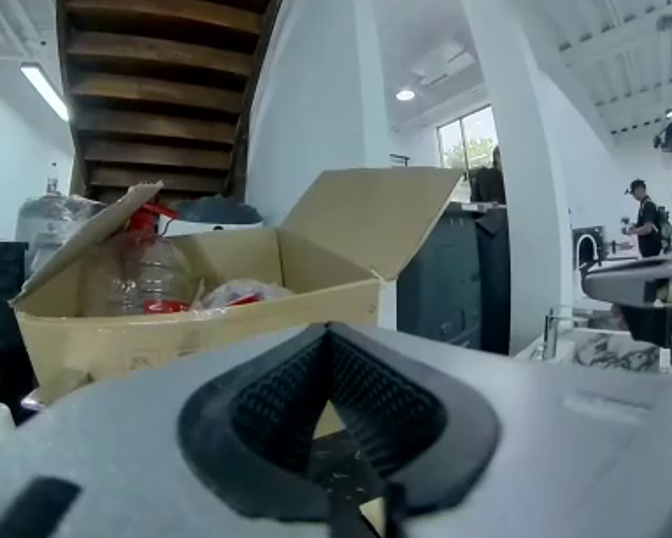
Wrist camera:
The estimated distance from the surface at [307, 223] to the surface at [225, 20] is 131.5cm.
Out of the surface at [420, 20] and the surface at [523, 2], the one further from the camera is the surface at [420, 20].
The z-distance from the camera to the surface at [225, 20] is 94.5cm.
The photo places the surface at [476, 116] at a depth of 470.2cm.
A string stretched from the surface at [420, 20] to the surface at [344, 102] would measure 380.1cm.
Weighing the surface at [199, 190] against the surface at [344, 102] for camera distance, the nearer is the surface at [344, 102].
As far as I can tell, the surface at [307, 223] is 73.6cm from the camera.
